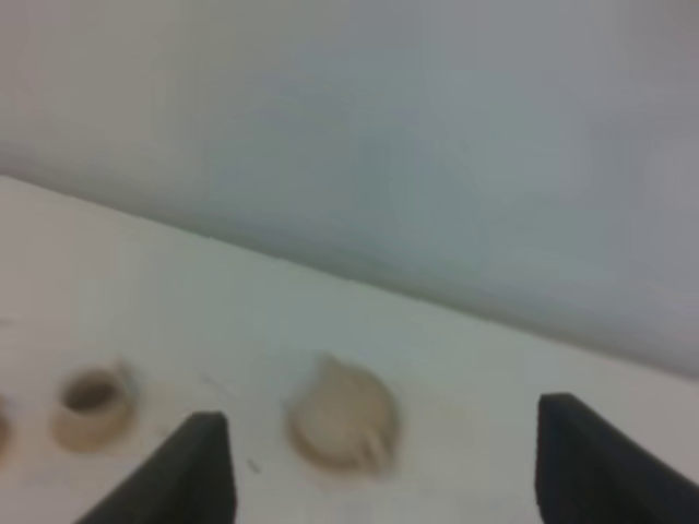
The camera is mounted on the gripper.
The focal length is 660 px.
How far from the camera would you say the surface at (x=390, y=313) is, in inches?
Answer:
29.3 in.
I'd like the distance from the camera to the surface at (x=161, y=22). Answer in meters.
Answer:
0.664 m.
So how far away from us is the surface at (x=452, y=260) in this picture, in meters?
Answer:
0.772 m.
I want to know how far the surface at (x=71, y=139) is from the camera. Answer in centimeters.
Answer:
80.9 cm.
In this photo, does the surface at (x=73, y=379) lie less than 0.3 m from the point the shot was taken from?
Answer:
No.
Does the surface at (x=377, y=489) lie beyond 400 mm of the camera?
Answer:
Yes.
